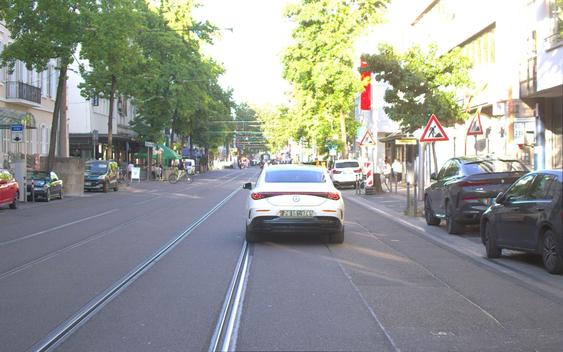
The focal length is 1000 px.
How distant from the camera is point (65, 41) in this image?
159 ft

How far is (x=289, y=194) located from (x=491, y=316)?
7867mm

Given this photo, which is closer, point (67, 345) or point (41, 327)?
point (67, 345)

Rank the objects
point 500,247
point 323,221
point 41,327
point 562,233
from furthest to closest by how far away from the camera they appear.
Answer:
point 323,221
point 500,247
point 562,233
point 41,327

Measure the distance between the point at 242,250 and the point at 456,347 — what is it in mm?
8922

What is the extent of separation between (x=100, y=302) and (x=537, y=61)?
26.9 meters

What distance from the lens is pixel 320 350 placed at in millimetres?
8015

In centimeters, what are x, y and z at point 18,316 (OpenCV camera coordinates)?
(-253, 138, 974)

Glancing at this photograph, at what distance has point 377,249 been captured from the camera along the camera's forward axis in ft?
57.9

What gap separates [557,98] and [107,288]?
89.3 ft

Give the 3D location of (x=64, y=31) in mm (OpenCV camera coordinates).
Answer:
(-9487, -6167, 44314)

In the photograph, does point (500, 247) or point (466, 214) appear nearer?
point (500, 247)

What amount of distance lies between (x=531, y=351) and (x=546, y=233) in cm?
656

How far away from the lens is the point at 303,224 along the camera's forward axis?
1737 cm

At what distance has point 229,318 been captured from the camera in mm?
9733

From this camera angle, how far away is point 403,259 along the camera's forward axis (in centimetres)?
1577

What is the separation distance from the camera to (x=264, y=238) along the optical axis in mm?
18069

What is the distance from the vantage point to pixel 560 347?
8295 millimetres

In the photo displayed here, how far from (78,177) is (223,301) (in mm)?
38843

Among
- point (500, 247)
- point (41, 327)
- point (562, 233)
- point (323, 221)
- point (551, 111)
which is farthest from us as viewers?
point (551, 111)

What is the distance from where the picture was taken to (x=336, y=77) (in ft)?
209

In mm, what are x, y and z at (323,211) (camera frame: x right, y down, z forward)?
(767, 669, 17427)

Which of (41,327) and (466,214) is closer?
(41,327)
